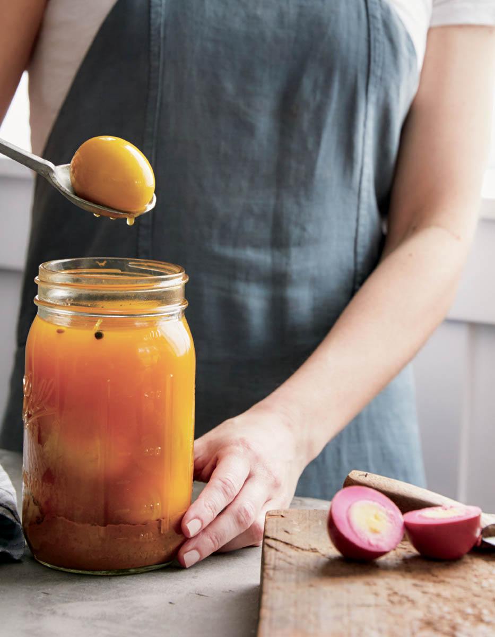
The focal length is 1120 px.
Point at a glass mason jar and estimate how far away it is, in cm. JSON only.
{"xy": [109, 414], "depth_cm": 61.7}
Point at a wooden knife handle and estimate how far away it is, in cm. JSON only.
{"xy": [399, 491], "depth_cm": 66.1}
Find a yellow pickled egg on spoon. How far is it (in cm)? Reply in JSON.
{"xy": [112, 174], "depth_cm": 64.1}
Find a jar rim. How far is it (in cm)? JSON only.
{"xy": [112, 286], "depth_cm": 62.1}
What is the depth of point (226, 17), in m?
0.93
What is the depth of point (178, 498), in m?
0.65
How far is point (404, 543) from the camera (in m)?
0.62
